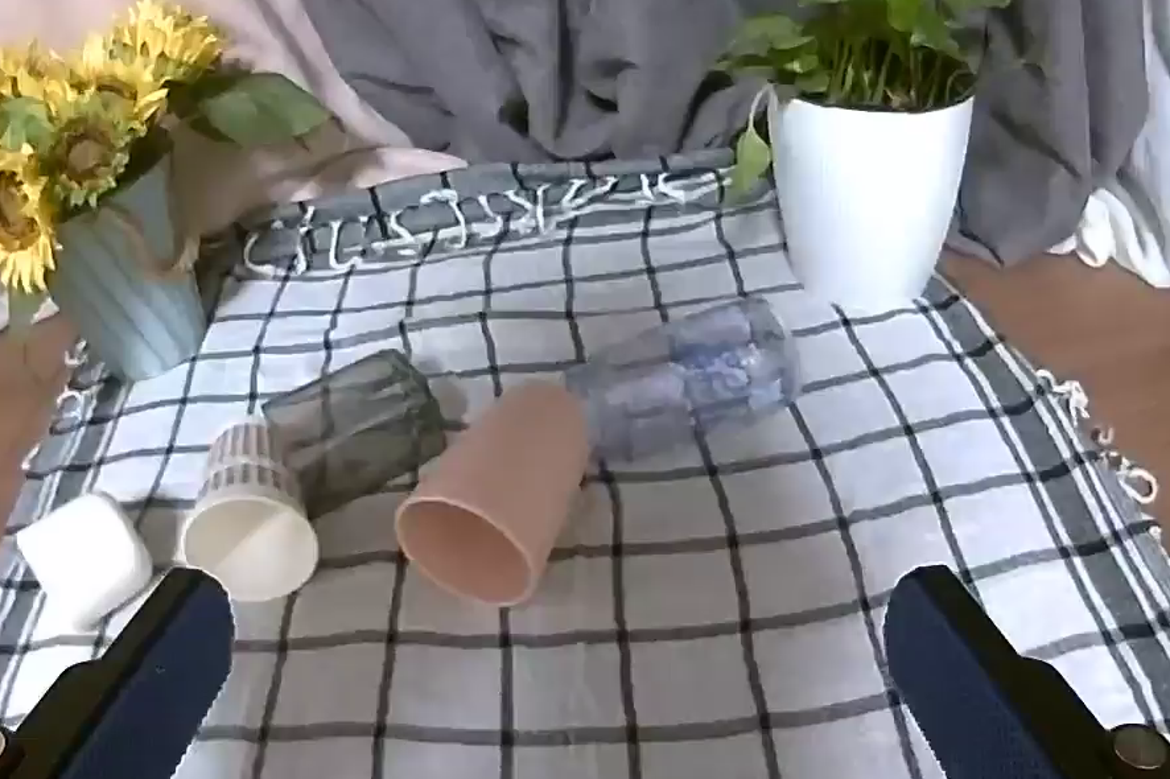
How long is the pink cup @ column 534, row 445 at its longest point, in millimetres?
around 119 millimetres
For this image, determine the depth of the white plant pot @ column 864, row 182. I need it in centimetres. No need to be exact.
around 47 centimetres
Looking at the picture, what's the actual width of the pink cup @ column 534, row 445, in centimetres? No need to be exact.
around 7 centimetres
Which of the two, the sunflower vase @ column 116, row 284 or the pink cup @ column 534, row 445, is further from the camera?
the sunflower vase
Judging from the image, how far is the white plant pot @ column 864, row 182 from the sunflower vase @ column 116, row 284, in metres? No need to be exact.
around 0.51 metres
